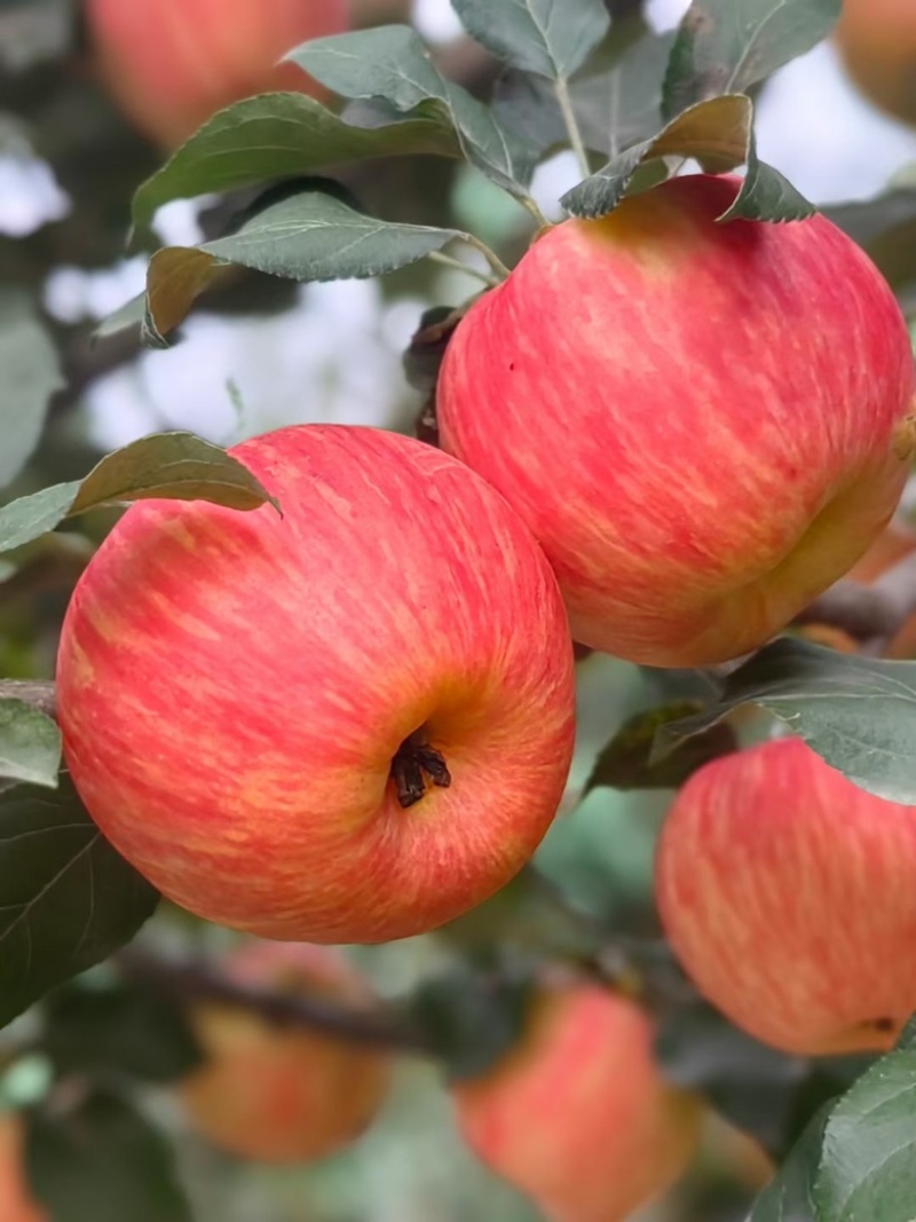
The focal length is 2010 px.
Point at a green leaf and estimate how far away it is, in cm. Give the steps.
Pixel: (279, 149)
Opposite edges: (141, 186), (449, 125)
Span in the image = √((449 - 141)² + (186 - 125)²) = 314 px
Actual span ≈ 5.3 cm
Distance = focal length × actual span / span in the image = 2010 × 5.3 / 314 = 33.9 cm
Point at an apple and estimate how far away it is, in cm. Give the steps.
Pixel: (322, 693)
Opposite edges: (69, 763), (567, 623)
Span in the image = √((567 - 69)² + (763 - 623)²) = 517 px
Actual span ≈ 7.4 cm
Distance = focal length × actual span / span in the image = 2010 × 7.4 / 517 = 28.8 cm
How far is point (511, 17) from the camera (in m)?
0.361
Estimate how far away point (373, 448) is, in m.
0.301
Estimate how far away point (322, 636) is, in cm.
28.1
